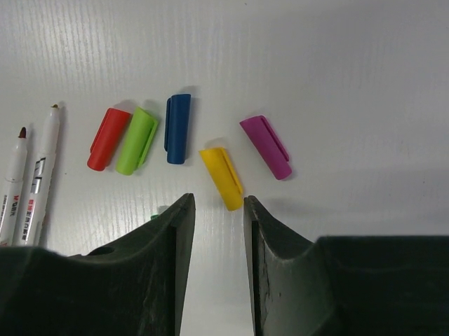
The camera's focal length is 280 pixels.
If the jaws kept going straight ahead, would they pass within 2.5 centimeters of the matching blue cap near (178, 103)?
No
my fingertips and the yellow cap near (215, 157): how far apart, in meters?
0.028 meters
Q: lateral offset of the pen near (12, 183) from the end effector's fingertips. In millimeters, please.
Left by 138 millimeters
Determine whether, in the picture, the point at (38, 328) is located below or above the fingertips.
Below
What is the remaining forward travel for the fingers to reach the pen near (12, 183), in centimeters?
2.1 centimeters
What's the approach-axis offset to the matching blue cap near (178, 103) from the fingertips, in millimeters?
47 millimeters
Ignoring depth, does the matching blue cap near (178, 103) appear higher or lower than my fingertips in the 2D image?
Higher
